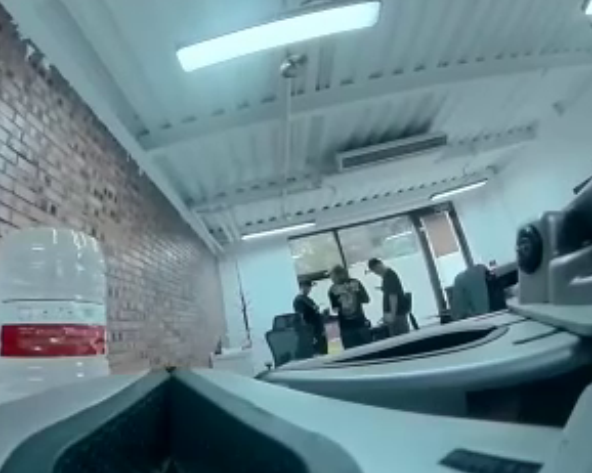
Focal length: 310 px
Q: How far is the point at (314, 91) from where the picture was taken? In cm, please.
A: It's roughly 272.2 cm from the lens.
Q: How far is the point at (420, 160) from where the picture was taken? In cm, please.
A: It's roughly 415.0 cm from the lens.
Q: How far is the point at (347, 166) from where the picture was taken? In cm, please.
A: It's roughly 373.8 cm from the lens.
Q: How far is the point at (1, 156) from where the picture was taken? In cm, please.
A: It's roughly 69.7 cm from the lens.
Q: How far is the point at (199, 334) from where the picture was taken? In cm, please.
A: It's roughly 328.5 cm from the lens.
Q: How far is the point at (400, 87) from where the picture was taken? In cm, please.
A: It's roughly 281.6 cm from the lens.
